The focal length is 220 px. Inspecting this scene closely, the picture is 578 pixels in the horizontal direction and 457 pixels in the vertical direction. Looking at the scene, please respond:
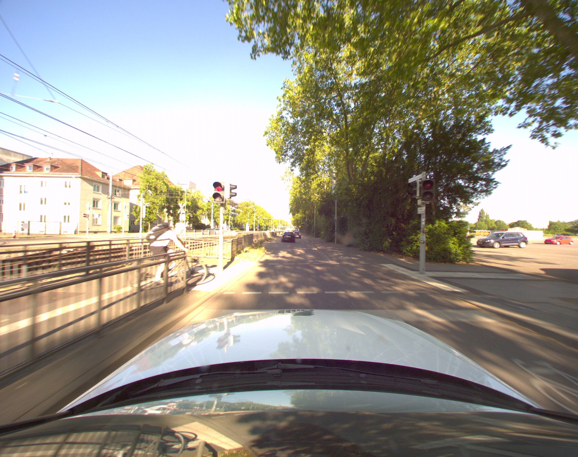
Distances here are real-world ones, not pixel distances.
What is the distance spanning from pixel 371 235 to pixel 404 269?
629 centimetres

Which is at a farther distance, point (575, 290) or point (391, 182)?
point (391, 182)

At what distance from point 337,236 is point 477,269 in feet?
52.6

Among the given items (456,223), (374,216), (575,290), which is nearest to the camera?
(575,290)

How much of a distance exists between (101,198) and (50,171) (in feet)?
27.2

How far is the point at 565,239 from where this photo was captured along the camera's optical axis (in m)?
36.7

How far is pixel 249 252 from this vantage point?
14213 millimetres

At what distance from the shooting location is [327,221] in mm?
28680

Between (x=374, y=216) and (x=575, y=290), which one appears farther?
(x=374, y=216)

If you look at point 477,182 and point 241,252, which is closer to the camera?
point 477,182

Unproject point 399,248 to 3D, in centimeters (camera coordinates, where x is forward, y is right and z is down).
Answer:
(1255, 615, 124)

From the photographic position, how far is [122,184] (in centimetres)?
4771

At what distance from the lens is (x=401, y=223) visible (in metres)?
12.6

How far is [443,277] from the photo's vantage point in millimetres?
6839

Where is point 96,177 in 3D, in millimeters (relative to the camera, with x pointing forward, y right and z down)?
(41634, -37824, -9393)

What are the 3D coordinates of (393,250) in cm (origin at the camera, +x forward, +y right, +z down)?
(1289, 599, 137)

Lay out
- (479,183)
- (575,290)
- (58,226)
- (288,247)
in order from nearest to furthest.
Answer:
(575,290) < (479,183) < (288,247) < (58,226)

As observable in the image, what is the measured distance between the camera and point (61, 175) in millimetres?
37152

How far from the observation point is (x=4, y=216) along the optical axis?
37.5 m

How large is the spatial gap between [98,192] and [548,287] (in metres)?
57.2

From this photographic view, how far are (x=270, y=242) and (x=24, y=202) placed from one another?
4540cm

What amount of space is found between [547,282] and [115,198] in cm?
5932

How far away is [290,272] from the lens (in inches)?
314
